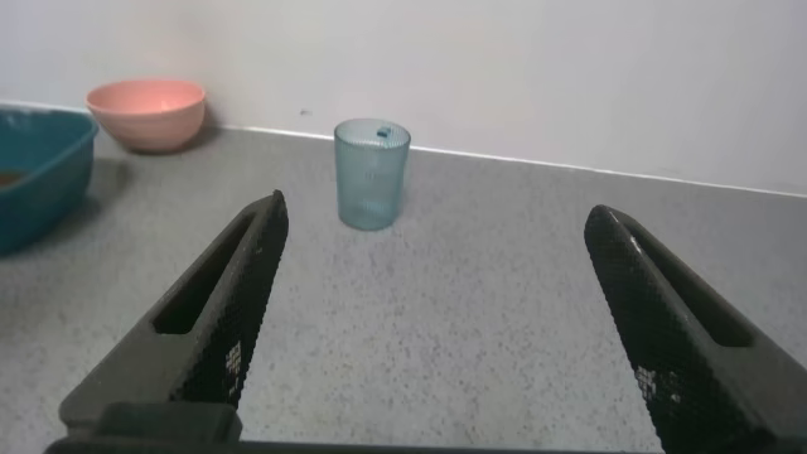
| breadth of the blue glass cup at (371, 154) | 7.2 cm |
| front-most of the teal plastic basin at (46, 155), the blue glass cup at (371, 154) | the blue glass cup |
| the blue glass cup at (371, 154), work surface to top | 11.1 cm |
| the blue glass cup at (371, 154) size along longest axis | 13.3 cm |
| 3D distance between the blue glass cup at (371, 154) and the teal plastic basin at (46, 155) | 40.1 cm |
